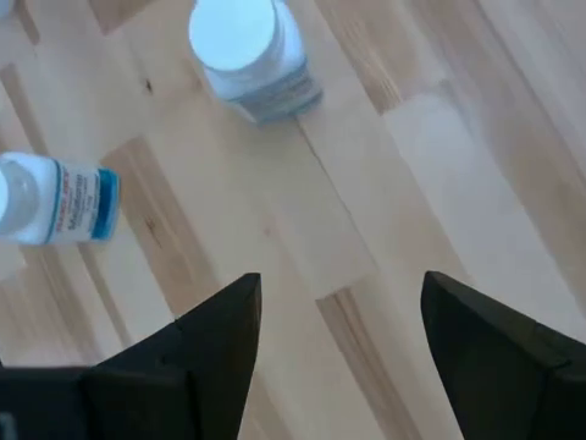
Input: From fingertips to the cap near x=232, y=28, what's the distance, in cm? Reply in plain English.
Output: The gap between the jaw tips and the cap near x=232, y=28 is about 12.3 cm.
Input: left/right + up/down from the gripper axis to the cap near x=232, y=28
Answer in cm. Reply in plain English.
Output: The in-plane displacement from the gripper axis to the cap near x=232, y=28 amounts to 4.3 cm to the left and 7.4 cm up.
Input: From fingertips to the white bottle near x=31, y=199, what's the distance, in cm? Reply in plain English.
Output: The gap between the jaw tips and the white bottle near x=31, y=199 is about 18.1 cm.
